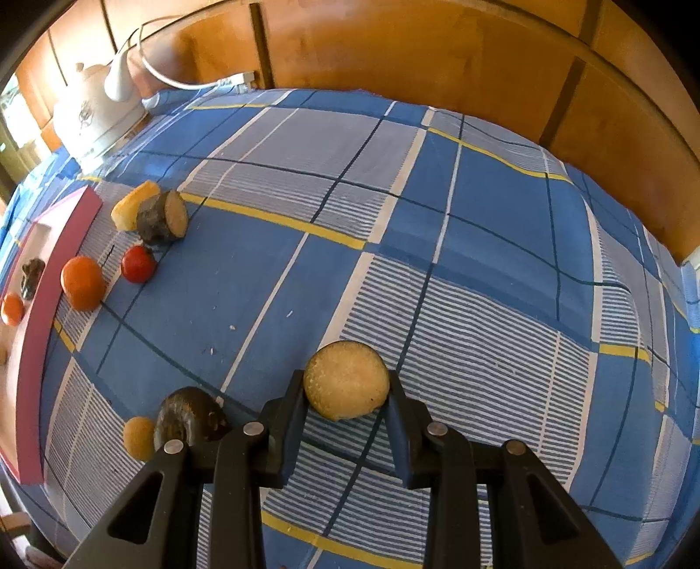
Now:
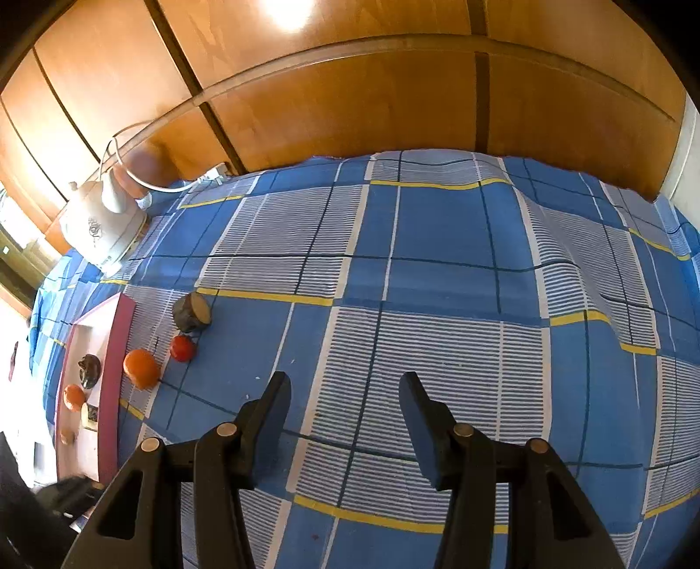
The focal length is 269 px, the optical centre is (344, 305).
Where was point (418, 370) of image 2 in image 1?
[467, 367]
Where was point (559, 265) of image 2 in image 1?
[620, 290]
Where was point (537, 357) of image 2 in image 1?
[583, 383]
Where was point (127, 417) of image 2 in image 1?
[57, 346]
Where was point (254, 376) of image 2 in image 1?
[228, 323]
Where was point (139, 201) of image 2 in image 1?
[144, 101]
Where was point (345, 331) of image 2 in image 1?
[377, 290]
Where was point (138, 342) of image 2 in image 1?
[91, 249]
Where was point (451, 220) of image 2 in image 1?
[516, 199]
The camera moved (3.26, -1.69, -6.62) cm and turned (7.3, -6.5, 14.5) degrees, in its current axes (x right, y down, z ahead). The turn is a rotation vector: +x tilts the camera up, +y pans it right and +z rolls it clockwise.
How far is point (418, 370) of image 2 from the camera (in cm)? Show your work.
Same point in image 1: (467, 367)
Lens distortion: too large to triangulate
Estimated depth ≈ 18.0 cm
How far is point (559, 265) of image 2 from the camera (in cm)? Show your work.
Same point in image 1: (620, 290)
Lens distortion: too large to triangulate
Estimated depth ≈ 16.4 cm
